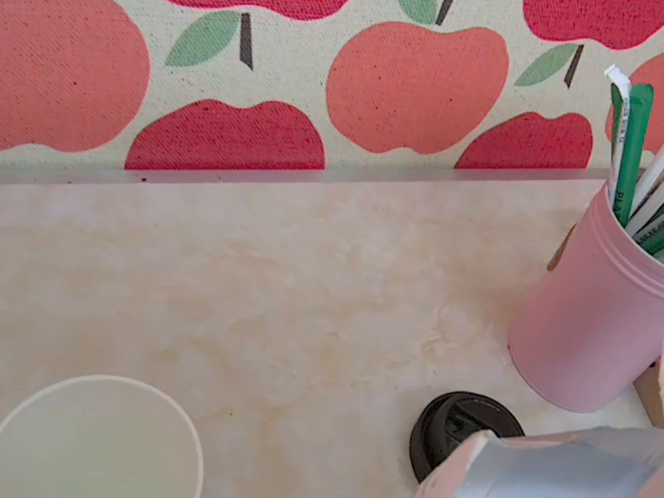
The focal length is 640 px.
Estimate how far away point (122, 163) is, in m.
0.53
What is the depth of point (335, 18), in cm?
49.9
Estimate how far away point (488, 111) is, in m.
0.62
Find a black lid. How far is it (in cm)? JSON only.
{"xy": [460, 412], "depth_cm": 46.5}
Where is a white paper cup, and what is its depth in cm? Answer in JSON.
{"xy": [91, 456], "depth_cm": 32.6}
